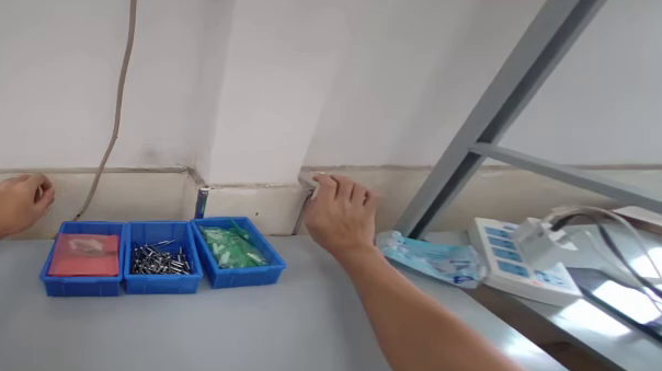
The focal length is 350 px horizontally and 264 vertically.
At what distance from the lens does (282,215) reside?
617 millimetres

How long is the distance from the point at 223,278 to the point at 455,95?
531mm

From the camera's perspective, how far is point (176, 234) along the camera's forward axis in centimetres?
51.6

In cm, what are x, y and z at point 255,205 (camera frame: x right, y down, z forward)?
(-11.3, 4.4, 57.8)

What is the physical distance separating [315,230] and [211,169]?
196 millimetres

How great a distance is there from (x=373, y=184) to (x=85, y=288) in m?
0.585

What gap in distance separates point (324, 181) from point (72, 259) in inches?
14.94

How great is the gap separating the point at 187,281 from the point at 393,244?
35.5 cm

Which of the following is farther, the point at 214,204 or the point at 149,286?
the point at 214,204

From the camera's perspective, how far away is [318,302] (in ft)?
1.561

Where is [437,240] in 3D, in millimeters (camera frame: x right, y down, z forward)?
(173, 136, 788)

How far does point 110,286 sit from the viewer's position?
1.170 ft

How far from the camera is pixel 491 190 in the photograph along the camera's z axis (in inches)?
41.59

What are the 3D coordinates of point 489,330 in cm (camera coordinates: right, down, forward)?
(17.7, 24.3, 56.0)

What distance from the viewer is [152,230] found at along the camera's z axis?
0.492 metres

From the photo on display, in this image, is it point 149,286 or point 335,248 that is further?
point 335,248

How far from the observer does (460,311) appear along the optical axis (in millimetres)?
576

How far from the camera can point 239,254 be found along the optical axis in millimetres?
450

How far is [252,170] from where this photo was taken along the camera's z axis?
1.765 feet

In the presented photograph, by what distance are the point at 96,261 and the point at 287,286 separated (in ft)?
0.846
